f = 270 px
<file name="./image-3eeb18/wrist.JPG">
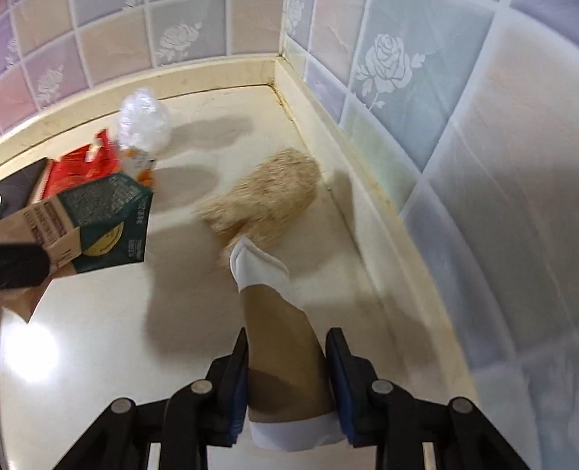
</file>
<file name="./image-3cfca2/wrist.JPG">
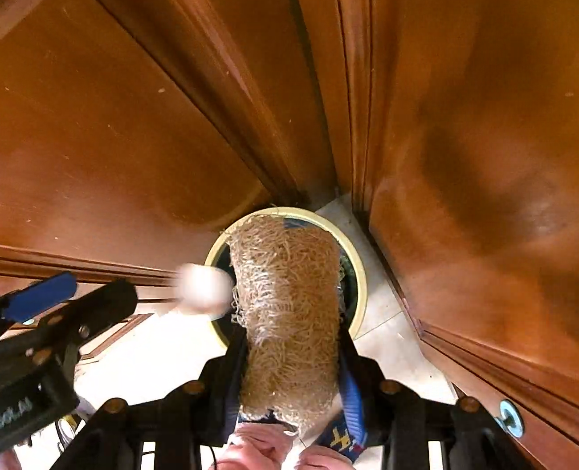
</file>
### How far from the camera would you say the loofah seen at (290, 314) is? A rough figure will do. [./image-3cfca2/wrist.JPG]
Approximately 9 cm.

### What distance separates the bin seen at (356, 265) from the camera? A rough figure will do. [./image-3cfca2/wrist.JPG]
It's roughly 34 cm from the lens.

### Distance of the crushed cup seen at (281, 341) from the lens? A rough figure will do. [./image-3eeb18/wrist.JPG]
That's 9 cm.

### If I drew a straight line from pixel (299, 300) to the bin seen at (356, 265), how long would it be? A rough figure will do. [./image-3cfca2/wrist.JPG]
Around 26 cm, point to point.

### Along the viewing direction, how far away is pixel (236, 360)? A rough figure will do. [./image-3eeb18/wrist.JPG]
Around 9 cm.

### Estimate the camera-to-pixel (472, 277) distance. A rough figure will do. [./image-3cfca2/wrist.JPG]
Maybe 15 cm.

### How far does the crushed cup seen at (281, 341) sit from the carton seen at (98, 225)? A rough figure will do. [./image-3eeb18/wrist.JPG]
approx 11 cm

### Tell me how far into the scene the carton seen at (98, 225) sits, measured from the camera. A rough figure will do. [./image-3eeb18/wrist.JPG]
Roughly 12 cm from the viewpoint.

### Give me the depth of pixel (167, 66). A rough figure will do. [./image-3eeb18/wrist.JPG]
Pixel (167, 66) sits about 28 cm away.

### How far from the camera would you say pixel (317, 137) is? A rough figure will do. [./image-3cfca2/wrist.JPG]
About 31 cm from the camera.

